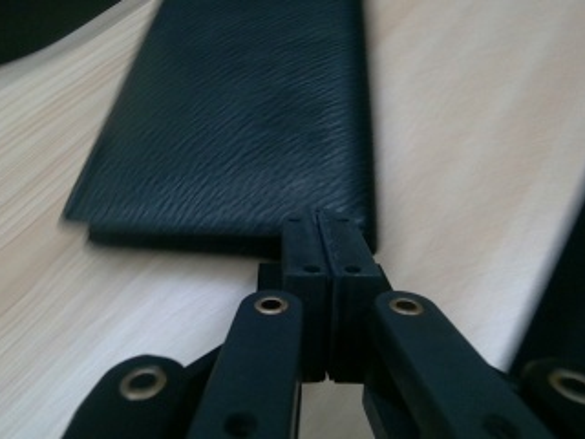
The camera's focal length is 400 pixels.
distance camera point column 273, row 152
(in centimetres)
Around 12.4 centimeters.

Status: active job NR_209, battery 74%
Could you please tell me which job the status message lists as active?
NR_209

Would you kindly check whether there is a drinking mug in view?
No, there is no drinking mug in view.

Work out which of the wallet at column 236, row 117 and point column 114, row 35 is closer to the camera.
The wallet at column 236, row 117, I think.

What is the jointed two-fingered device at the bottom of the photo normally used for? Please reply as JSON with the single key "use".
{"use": "gripping and picking up objects"}

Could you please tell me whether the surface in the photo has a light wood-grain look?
Yes, it does.

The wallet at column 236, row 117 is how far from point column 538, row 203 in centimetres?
Best guess: 10.3 centimeters.

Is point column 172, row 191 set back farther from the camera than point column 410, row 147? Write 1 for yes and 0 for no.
0

